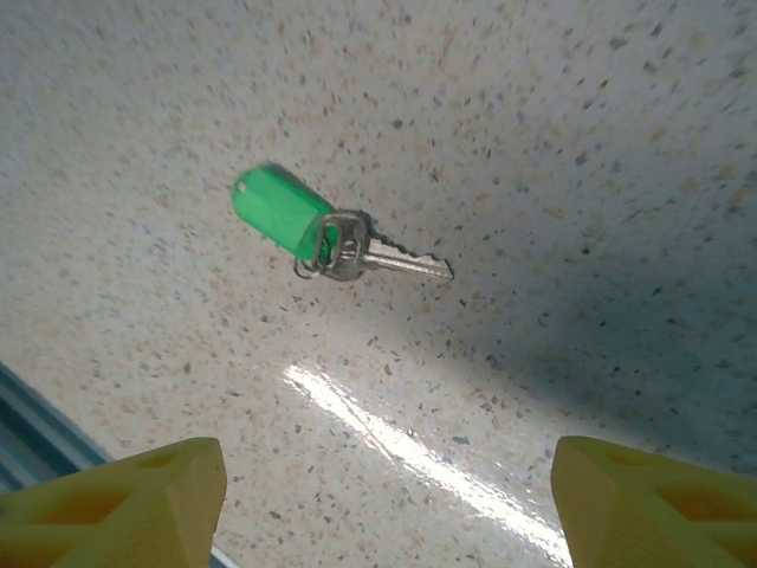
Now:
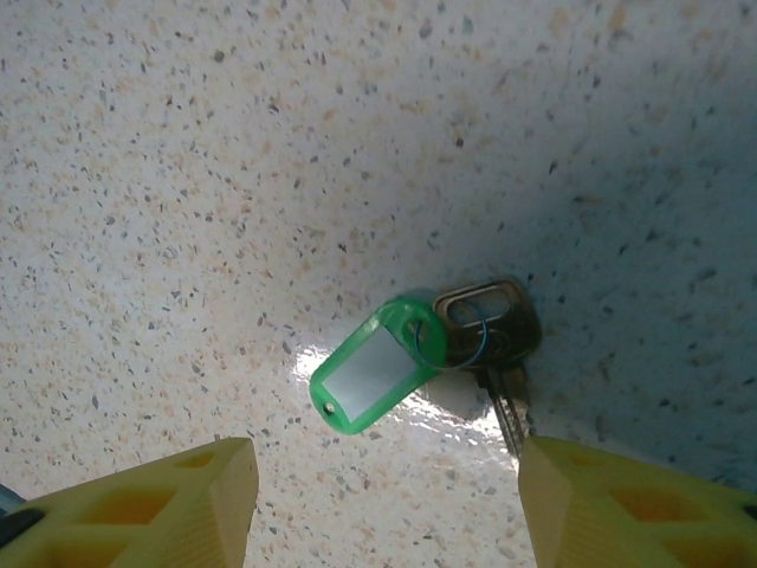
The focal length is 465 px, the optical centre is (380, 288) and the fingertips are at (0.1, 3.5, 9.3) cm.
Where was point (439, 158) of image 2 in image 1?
[566, 258]
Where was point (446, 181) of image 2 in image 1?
[567, 277]
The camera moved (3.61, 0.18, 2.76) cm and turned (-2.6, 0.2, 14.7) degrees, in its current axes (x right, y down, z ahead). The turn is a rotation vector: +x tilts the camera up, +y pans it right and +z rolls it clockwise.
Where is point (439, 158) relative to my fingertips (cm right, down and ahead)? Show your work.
In image 1: (566, 258)
Lens distortion: small
With the camera's turn undone = (566, 258) rotated by (2.6, -0.2, -14.7) degrees = (549, 191)
Parallax in x = 549 - 439 = 110 px
Pixels from centre = 549 - 380 = 169 px
Depth = (focal length × move right - pixels from centre × move ahead) / parallax = (465 × 3.61 - 169 × 2.76) / 110 = (1678.65 - 466.44) / 110 = 1212.21 / 110 = 11.0 cm
Right of the camera = (x - centre x) × depth / focal length = (439 - 380) × 11.0 / 465 = 1.4 cm
Down from the camera = (y - centre y) × depth / focal length = (158 - 288) × 11.0 / 465 = -3.1 cm
From the fingertips = (right, down, depth) - fingertips = (1.4, -3.1, 11.0) - (0.1, 3.5, 9.3) = (1.3, -6.6, 1.7) cm
Is that point where the fingertips would close? no
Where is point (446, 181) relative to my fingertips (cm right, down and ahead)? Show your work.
In image 1: (567, 277)
Lens distortion: small
With the camera's turn undone = (567, 277) rotated by (2.6, -0.2, -14.7) degrees = (554, 209)
Parallax in x = 554 - 446 = 108 px
Pixels from centre = 554 - 380 = 174 px
Depth = (focal length × move right - pixels from centre × move ahead) / parallax = (465 × 3.61 - 174 × 2.76) / 108 = (1678.65 - 480.24) / 108 = 1198.41 / 108 = 11.1 cm
Right of the camera = (x - centre x) × depth / focal length = (446 - 380) × 11.1 / 465 = 1.6 cm
Down from the camera = (y - centre y) × depth / focal length = (181 - 288) × 11.1 / 465 = -2.6 cm
From the fingertips = (right, down, depth) - fingertips = (1.6, -2.6, 11.1) - (0.1, 3.5, 9.3) = (1.5, -6.1, 1.8) cm
Is that point where the fingertips would close? no
